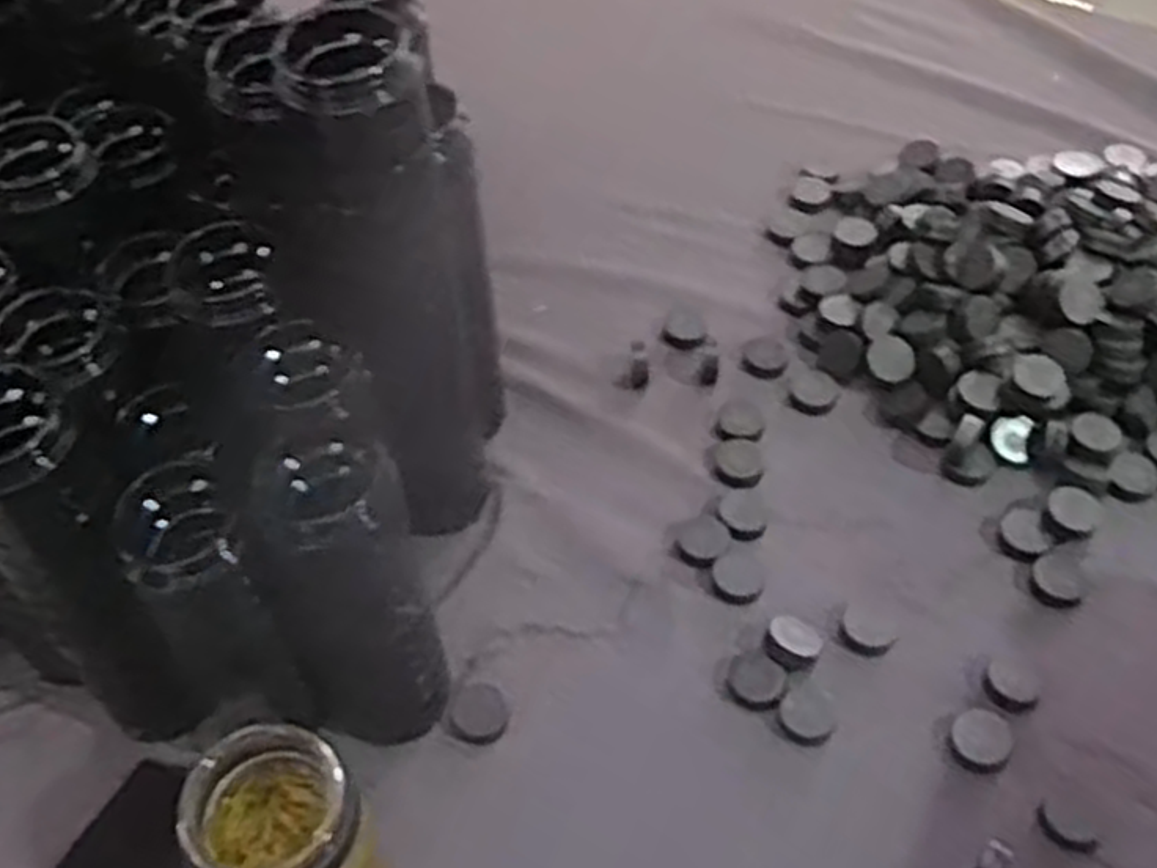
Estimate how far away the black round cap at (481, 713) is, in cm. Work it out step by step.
Opposite edges: (445, 715), (510, 715)
Physical size: about 3.8 cm
Apparent size = 510 - 445 = 65 px
Focal length: about 1150 px
Distance = focal length * physical size / apparent size = 1150 * 3.8 / 65 = 67.2 cm
